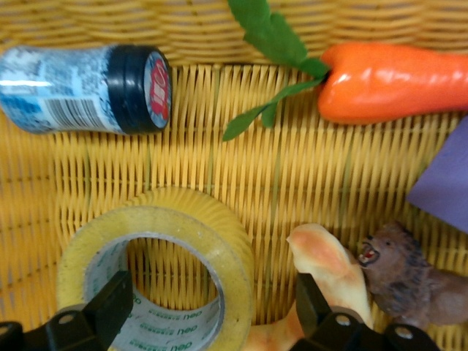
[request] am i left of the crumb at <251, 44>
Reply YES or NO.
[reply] I don't see the crumb anywhere in the frame.
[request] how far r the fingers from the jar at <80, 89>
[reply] About 4.9 inches
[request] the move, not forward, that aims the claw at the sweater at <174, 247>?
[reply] I can't see the sweater here.
